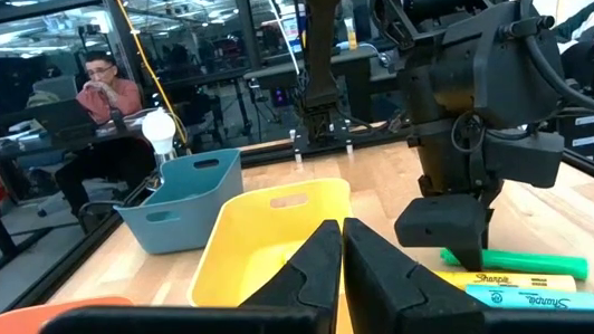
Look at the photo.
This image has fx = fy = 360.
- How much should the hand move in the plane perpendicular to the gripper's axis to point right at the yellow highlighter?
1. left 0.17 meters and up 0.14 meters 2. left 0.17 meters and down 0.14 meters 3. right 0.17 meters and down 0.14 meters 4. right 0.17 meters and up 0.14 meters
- 3
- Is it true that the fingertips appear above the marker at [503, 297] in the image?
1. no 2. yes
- 2
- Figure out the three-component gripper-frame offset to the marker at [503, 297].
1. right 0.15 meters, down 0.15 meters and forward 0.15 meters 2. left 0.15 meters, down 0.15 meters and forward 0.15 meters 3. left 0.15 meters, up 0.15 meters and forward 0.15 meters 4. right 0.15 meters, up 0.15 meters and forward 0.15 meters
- 1
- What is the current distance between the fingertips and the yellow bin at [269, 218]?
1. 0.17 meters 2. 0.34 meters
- 2
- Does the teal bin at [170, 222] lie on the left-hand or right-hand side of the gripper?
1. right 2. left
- 2
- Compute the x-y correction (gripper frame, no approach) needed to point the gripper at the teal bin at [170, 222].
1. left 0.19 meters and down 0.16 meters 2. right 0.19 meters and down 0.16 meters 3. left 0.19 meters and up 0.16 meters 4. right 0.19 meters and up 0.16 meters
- 1
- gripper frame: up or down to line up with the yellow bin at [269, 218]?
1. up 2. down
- 2
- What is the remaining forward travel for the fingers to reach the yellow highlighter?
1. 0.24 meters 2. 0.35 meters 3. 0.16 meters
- 3
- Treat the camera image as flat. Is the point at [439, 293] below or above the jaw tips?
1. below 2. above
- 1
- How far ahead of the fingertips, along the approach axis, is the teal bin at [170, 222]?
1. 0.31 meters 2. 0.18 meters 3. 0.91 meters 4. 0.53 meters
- 1
